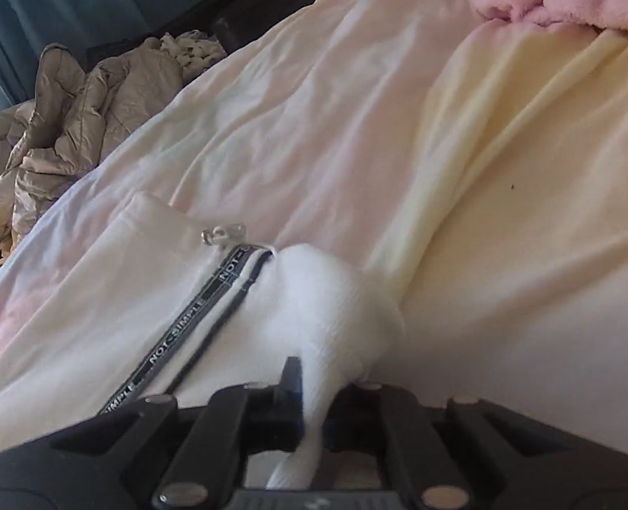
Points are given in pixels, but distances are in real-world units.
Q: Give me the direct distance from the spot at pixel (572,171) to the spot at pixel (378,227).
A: About 9.7 centimetres
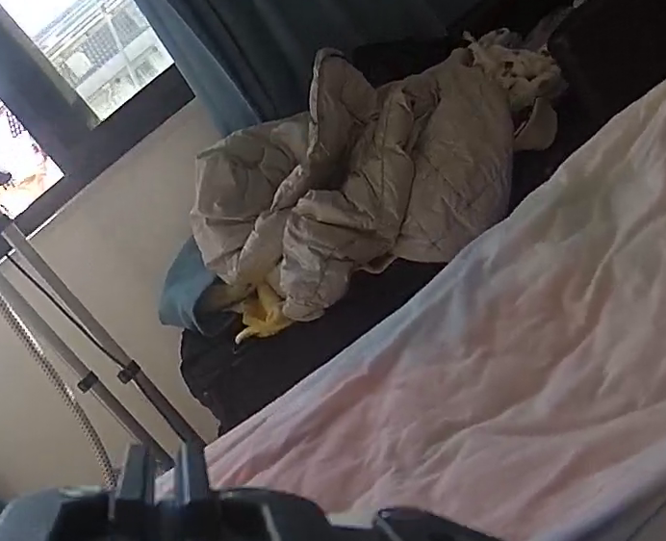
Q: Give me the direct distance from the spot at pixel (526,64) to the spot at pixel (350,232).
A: About 51.3 centimetres
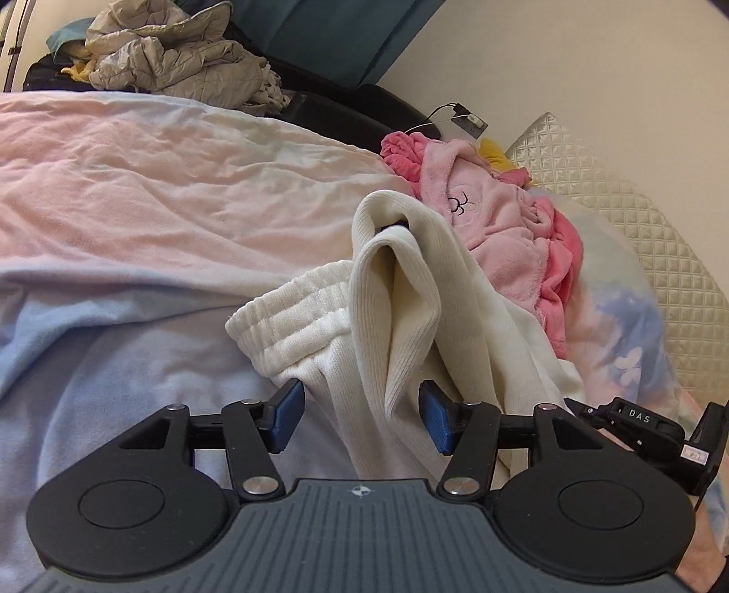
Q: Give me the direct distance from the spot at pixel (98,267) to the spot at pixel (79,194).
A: About 9.6 centimetres
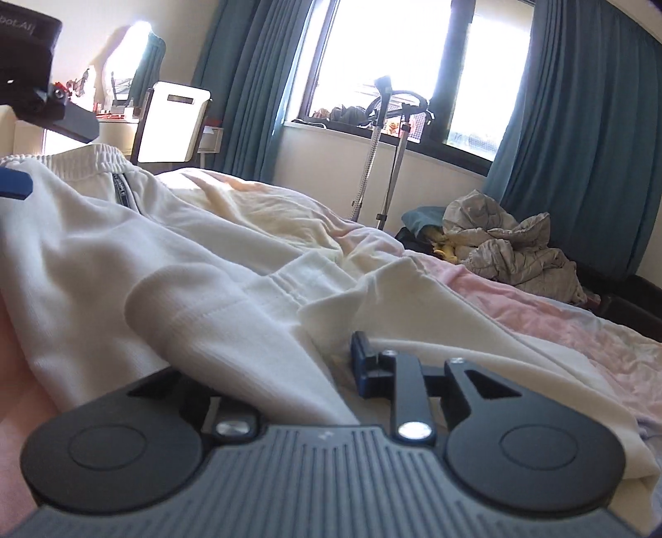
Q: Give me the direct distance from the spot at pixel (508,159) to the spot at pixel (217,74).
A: About 182.9 centimetres
